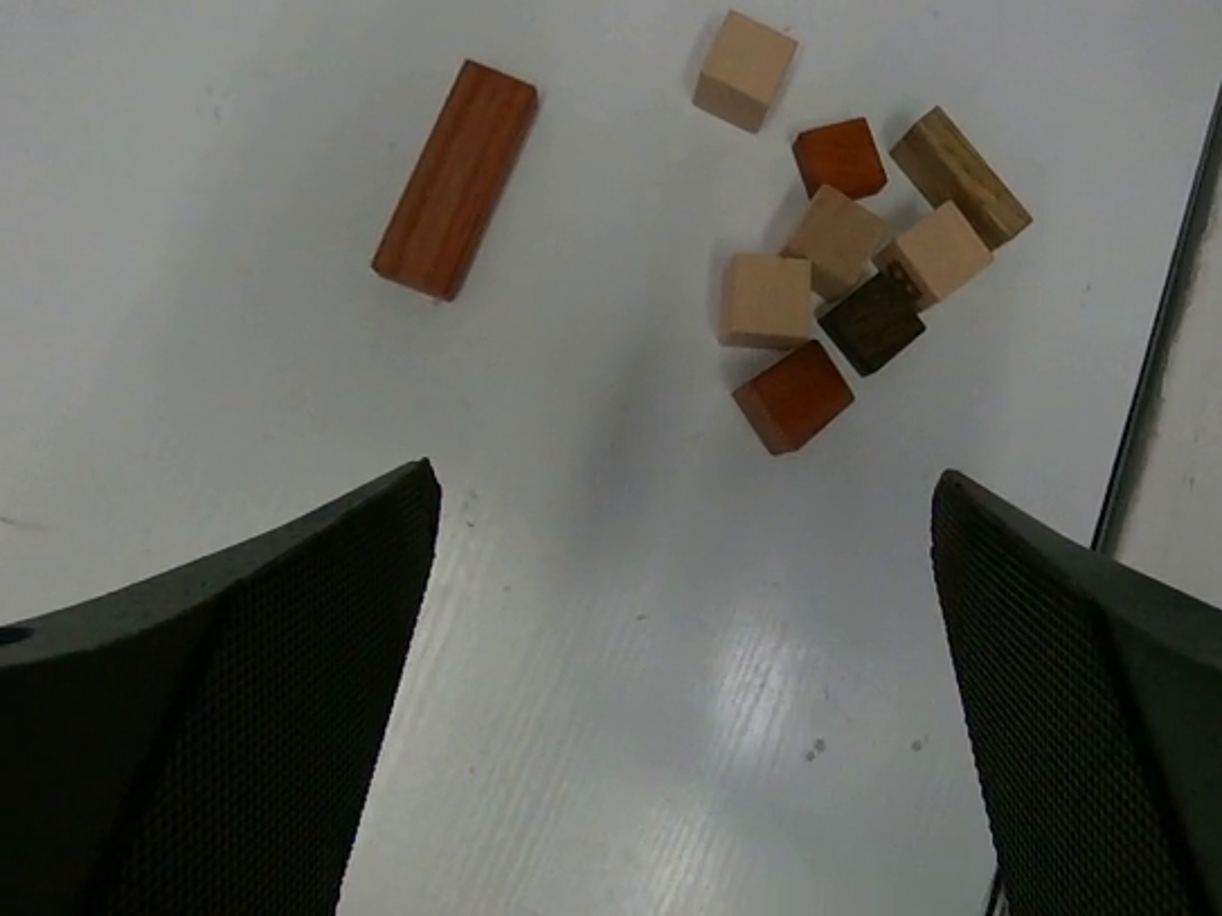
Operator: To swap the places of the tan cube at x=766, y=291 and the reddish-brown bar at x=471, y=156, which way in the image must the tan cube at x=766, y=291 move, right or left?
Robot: left
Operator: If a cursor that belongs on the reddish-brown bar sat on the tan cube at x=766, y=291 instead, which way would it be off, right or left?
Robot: right
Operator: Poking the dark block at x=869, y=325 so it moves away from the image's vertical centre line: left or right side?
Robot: left
